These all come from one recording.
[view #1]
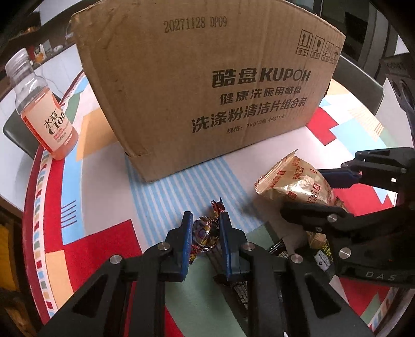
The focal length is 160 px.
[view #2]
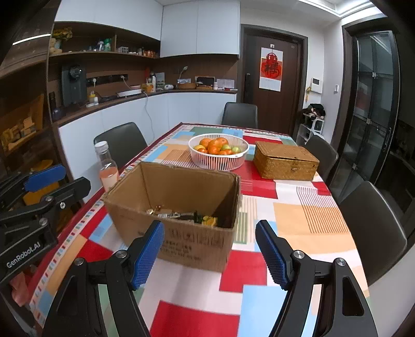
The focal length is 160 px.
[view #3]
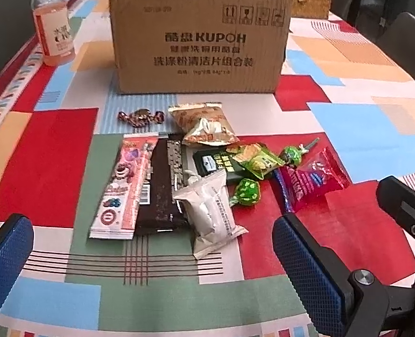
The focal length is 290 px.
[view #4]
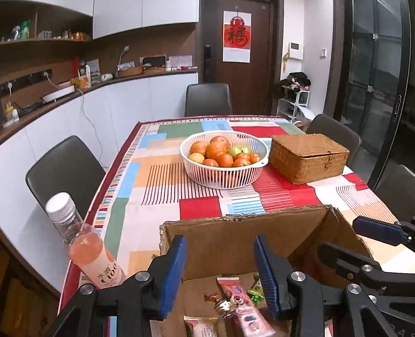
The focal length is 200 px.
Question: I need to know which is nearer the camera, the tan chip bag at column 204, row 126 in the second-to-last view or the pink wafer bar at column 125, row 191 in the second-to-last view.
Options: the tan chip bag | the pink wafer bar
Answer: the pink wafer bar

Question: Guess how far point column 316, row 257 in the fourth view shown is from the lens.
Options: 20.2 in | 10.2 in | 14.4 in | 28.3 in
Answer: 10.2 in

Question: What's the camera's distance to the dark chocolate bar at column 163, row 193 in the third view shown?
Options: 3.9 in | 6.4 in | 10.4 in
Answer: 10.4 in

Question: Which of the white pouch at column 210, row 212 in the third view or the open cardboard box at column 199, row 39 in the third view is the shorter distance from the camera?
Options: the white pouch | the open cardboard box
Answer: the white pouch

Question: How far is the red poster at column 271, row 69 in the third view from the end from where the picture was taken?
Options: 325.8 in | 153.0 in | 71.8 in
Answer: 71.8 in

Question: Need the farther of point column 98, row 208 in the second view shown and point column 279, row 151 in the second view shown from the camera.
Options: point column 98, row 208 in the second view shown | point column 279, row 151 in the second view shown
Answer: point column 279, row 151 in the second view shown

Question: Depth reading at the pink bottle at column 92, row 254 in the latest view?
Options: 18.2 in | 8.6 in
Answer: 8.6 in

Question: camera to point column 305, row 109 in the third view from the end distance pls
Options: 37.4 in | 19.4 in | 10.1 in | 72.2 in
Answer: 72.2 in

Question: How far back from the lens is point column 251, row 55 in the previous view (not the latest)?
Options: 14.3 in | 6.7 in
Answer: 14.3 in

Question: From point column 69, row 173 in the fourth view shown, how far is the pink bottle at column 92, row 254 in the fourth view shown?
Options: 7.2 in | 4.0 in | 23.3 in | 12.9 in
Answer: 23.3 in

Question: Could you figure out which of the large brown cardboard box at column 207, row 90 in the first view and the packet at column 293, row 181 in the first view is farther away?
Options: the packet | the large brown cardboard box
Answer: the packet

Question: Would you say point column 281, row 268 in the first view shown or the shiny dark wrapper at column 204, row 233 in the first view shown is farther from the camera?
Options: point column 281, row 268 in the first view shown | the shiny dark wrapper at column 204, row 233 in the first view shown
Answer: the shiny dark wrapper at column 204, row 233 in the first view shown

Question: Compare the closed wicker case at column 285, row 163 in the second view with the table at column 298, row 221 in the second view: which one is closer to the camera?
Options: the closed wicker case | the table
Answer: the table

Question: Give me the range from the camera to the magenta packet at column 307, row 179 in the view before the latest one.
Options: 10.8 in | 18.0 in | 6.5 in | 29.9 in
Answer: 10.8 in

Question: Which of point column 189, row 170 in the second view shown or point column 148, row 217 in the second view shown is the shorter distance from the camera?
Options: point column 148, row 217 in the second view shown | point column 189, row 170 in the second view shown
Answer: point column 148, row 217 in the second view shown

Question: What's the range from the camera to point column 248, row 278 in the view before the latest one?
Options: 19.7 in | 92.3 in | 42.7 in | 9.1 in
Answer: 9.1 in

